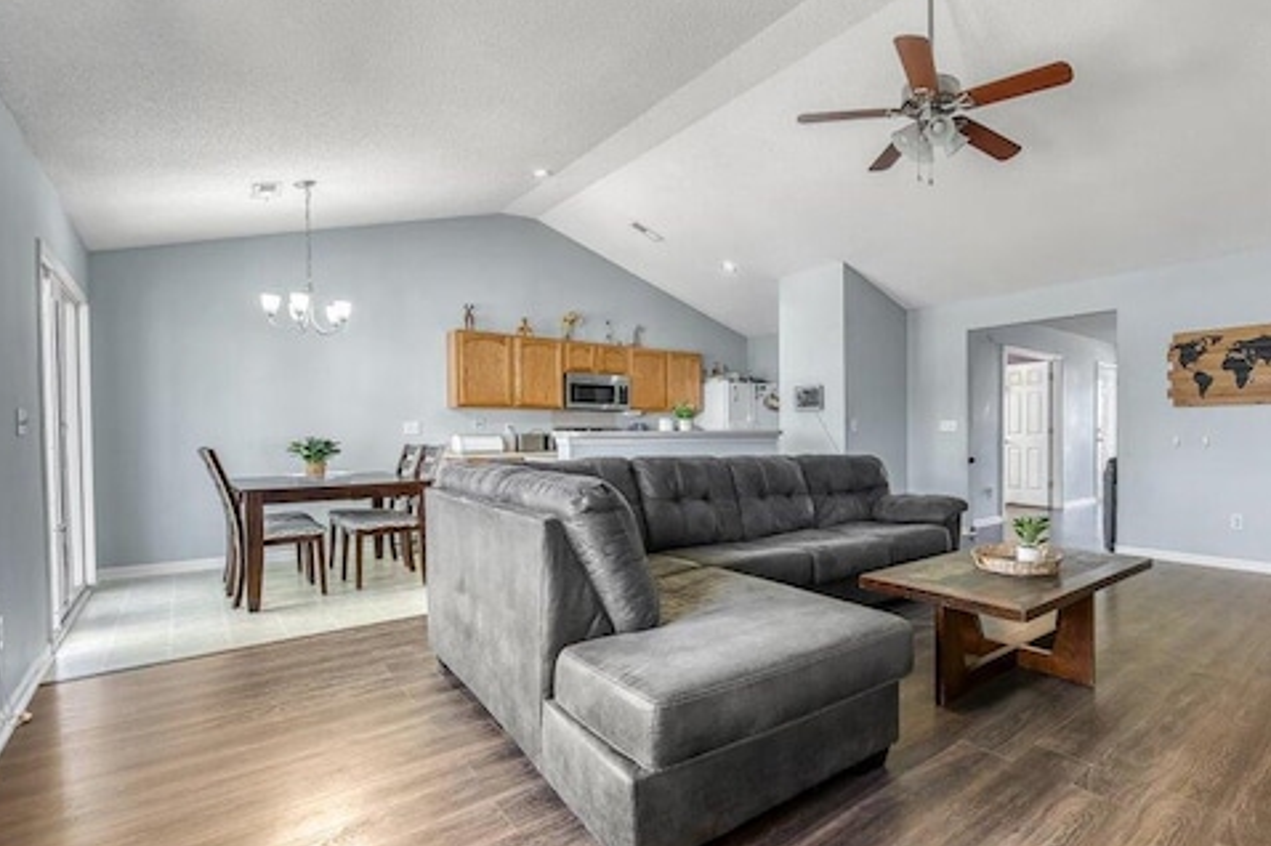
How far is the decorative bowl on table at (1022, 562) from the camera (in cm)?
280.1
